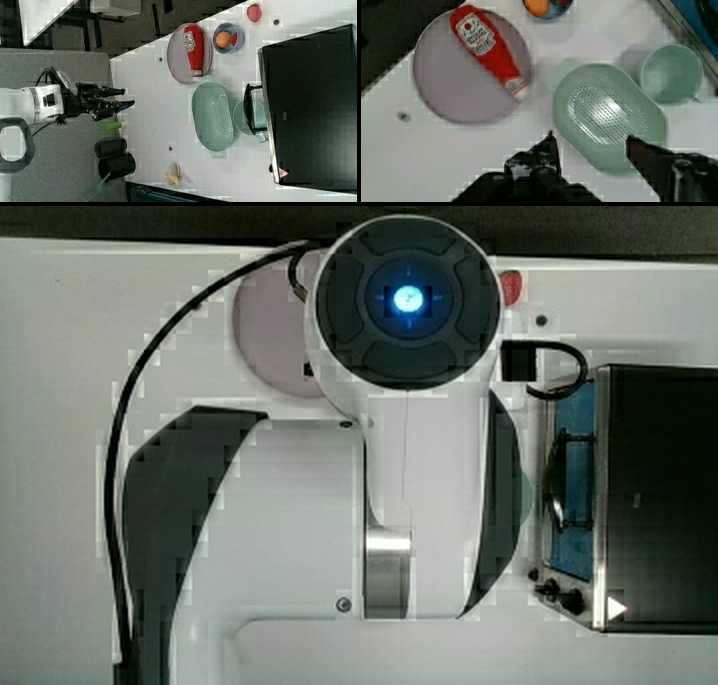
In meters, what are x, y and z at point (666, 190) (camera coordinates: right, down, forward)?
(0.061, 0.045, 0.128)

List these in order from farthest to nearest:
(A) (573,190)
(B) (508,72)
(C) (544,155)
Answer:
1. (B) (508,72)
2. (C) (544,155)
3. (A) (573,190)

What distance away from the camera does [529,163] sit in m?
0.12

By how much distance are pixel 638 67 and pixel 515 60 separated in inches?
9.68

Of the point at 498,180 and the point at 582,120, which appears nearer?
the point at 498,180

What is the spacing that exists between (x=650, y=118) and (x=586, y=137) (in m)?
0.13

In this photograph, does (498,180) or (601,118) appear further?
(601,118)

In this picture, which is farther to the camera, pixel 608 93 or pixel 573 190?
pixel 608 93

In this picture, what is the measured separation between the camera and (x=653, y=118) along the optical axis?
510 mm

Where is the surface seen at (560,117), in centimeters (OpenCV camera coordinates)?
(3.3, 3.9, 52.1)

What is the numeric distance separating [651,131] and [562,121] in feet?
0.58

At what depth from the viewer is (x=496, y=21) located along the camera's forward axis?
522 millimetres

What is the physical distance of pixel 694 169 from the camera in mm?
113

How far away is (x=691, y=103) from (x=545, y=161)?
1.839ft

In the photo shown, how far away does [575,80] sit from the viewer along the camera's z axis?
524mm

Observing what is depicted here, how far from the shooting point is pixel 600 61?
54.5 cm

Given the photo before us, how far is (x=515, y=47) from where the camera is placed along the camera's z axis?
1.731 ft

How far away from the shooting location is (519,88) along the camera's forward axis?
50.5 cm

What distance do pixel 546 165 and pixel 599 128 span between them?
431 mm

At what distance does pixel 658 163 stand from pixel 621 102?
0.40 m

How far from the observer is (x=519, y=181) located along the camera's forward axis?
11.2 centimetres

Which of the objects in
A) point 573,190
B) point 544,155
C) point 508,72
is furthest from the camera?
point 508,72

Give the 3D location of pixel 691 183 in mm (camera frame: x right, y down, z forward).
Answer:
(62, 36, 109)
